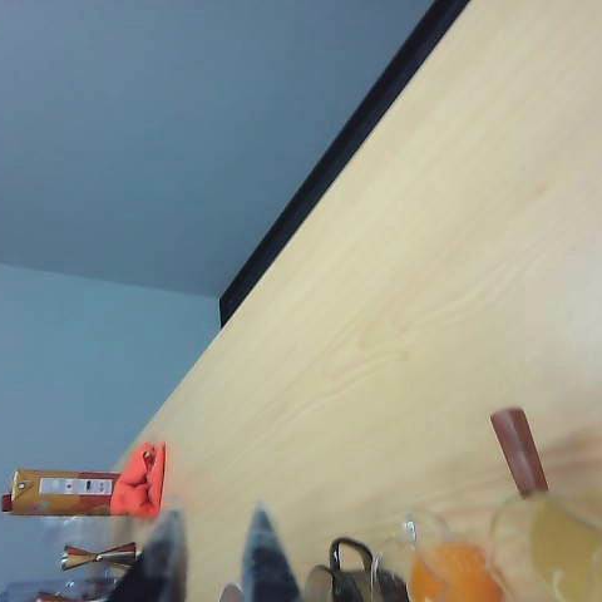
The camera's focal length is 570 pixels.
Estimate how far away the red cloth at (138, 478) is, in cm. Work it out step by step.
Actual span: about 12.0 cm
Endpoints: (134, 514), (142, 445)
Apparent span = sqrt((142 - 134)^2 + (514 - 445)^2) = 69 px
Distance from the camera = focal length * actual span / apparent span = 570 * 12.0 / 69 = 99.1 cm
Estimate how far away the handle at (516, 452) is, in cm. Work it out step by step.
Actual span: about 1.6 cm
Endpoints: (505, 456), (535, 446)
Apparent span = sqrt((535 - 505)^2 + (456 - 446)^2) = 32 px
Distance from the camera = focal length * actual span / apparent span = 570 * 1.6 / 32 = 28.5 cm
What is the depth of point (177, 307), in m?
2.605
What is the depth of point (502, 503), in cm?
36.6
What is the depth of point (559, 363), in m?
0.343
